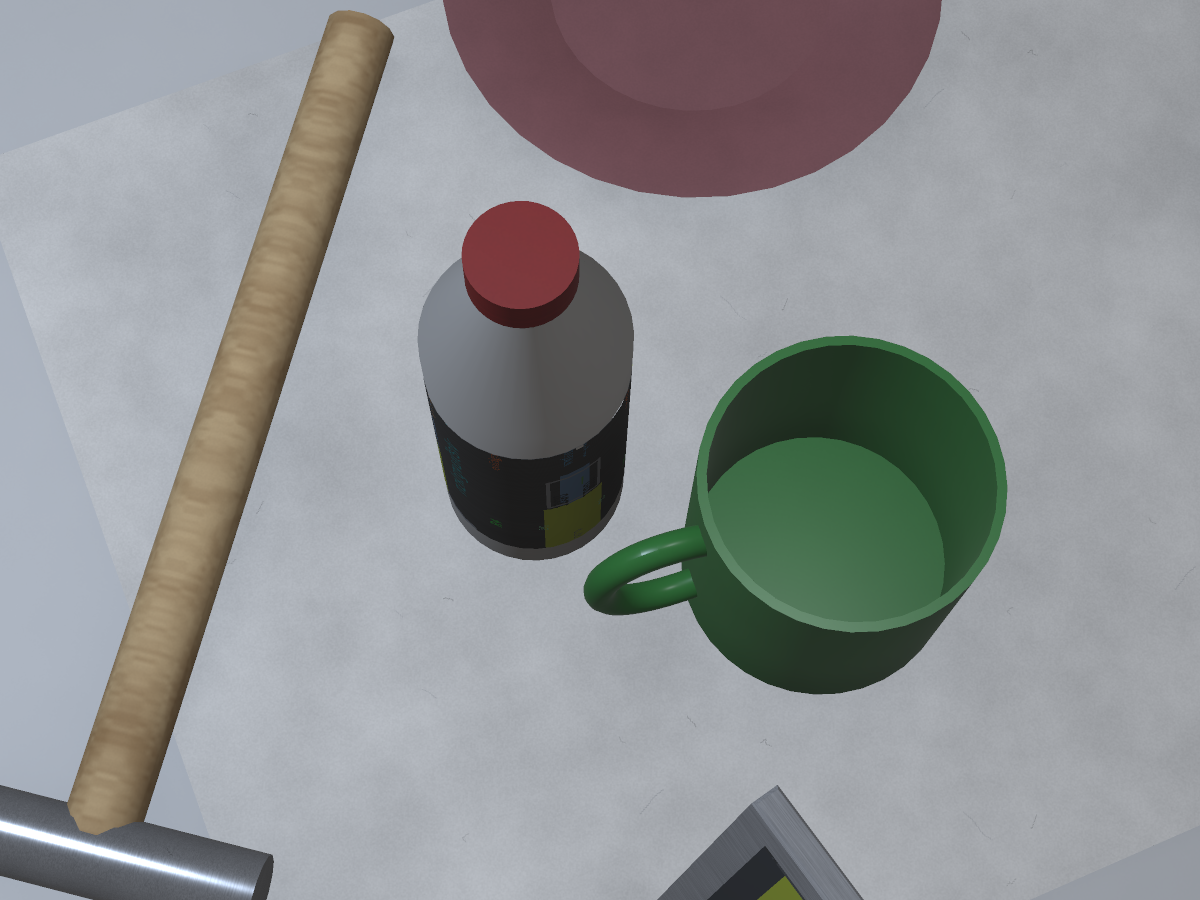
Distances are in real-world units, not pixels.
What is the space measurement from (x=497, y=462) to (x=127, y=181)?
8.78 inches

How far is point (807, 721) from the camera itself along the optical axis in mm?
647

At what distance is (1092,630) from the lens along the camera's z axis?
0.657 m

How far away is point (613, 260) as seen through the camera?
2.290ft

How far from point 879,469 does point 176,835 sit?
0.261 meters

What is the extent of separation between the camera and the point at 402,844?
2.075 ft

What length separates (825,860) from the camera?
0.439 m

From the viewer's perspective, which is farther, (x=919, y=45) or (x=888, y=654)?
(x=919, y=45)

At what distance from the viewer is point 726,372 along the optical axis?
68.5 centimetres

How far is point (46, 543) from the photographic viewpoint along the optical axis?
0.664 meters

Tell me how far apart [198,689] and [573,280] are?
23.1cm

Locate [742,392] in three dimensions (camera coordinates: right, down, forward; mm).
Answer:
(43, -17, 592)

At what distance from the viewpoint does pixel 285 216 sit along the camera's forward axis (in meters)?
0.674

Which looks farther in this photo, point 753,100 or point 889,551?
point 753,100

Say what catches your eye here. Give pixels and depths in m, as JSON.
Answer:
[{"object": "mug", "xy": [826, 516], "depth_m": 0.665}]

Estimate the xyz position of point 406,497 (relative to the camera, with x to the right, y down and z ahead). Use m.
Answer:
(-0.066, 0.016, 0.669)

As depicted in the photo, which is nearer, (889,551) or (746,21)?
(889,551)

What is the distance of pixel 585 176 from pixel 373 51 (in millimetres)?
88
